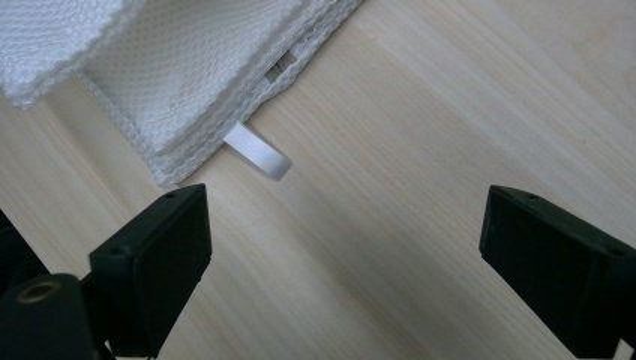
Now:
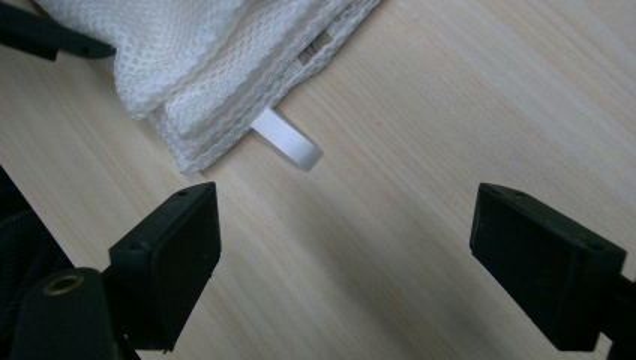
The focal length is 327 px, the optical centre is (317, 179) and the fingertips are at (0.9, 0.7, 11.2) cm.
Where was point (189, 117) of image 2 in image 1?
[163, 136]
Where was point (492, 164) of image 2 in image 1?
[446, 169]
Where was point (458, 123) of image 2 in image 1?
[413, 132]
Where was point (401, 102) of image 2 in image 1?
[362, 114]
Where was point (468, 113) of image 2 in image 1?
[422, 122]
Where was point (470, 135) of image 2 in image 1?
[424, 143]
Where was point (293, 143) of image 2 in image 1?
[263, 154]
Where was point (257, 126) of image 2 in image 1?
[229, 140]
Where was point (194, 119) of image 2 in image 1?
[167, 137]
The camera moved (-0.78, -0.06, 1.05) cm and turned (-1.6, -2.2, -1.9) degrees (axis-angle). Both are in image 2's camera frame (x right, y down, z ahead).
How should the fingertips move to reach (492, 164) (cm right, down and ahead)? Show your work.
In image 1: (446, 169)
Lens distortion: small
With the camera's turn undone = (446, 169) rotated by (1.6, 2.2, 1.9) degrees = (461, 164)
Disparity in x = 461 - 492 = -31 px
Pixels from centre = 461 - 317 = 144 px
Depth = (focal length * move right - pixels from centre * move ahead) / disparity = (327 * (-0.78) - 144 * 1.05) / (-31) = (-255.06 - 151.2) / (-31) = -406.26 / (-31) = 13.1 cm
Right of the camera = (x - centre x) * depth / focal length = (492 - 317) * 13.1 / 327 = 7.0 cm
Down from the camera = (y - centre y) * depth / focal length = (164 - 179) * 13.1 / 327 = -0.6 cm
From the fingertips = (right, down, depth) - fingertips = (7.0, -0.6, 13.1) - (0.9, 0.7, 11.2) = (6.1, -1.3, 1.9) cm
If I closed now, would that point be between the fingertips? no
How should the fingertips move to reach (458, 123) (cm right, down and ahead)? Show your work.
In image 1: (413, 132)
Lens distortion: small
With the camera's turn undone = (413, 132) rotated by (1.6, 2.2, 1.9) degrees = (429, 125)
Disparity in x = 429 - 458 = -29 px
Pixels from centre = 429 - 317 = 112 px
Depth = (focal length * move right - pixels from centre * move ahead) / disparity = (327 * (-0.78) - 112 * 1.05) / (-29) = (-255.06 - 117.6) / (-29) = -372.66 / (-29) = 12.9 cm
Right of the camera = (x - centre x) * depth / focal length = (458 - 317) * 12.9 / 327 = 5.6 cm
Down from the camera = (y - centre y) * depth / focal length = (123 - 179) * 12.9 / 327 = -2.2 cm
From the fingertips = (right, down, depth) - fingertips = (5.6, -2.2, 12.9) - (0.9, 0.7, 11.2) = (4.7, -2.9, 1.7) cm
If I closed now, would that point be between the fingertips? no
